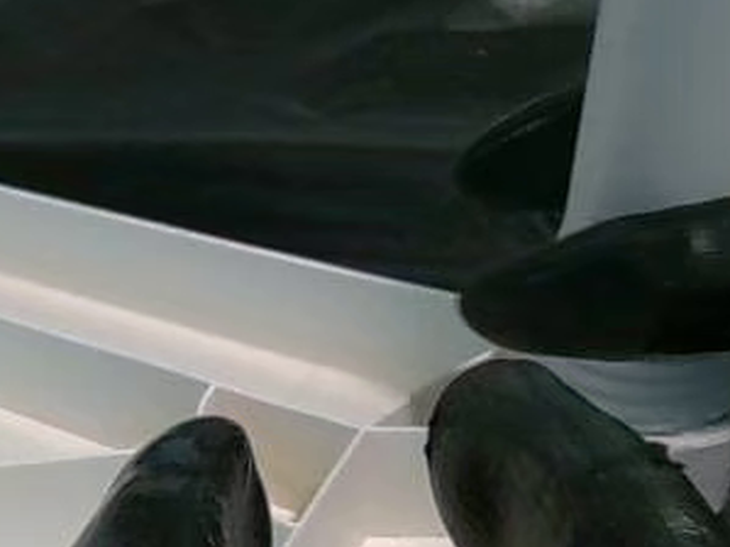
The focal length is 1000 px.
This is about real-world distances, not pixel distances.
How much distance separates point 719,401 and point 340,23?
0.28 m

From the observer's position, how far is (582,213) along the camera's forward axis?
19.5cm

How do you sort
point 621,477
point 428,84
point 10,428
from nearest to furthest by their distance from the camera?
point 621,477 < point 10,428 < point 428,84

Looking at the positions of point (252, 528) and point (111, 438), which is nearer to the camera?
point (252, 528)

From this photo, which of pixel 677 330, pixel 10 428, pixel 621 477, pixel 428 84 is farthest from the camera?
pixel 428 84

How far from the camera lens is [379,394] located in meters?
0.23

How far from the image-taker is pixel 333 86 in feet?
1.25

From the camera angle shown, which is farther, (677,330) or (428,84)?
(428,84)

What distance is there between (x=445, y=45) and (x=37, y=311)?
221mm

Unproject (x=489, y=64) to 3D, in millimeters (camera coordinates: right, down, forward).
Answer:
(48, -81, 399)

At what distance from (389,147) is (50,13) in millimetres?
199

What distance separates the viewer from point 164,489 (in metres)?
0.08

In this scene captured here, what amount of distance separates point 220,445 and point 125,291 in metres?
0.17

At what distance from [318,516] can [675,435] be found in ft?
0.23

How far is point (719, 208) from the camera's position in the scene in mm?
175

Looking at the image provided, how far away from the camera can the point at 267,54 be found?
1.323ft

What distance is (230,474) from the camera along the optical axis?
0.274ft

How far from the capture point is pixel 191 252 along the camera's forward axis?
9.45 inches

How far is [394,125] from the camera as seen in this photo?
0.35 m

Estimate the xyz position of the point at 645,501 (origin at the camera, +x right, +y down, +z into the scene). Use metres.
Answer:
(0.019, 0.016, 0.070)

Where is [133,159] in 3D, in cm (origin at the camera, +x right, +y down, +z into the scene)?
(-7.9, -3.9, 33.6)

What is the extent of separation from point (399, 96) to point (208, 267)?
0.515ft

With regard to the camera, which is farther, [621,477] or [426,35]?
[426,35]
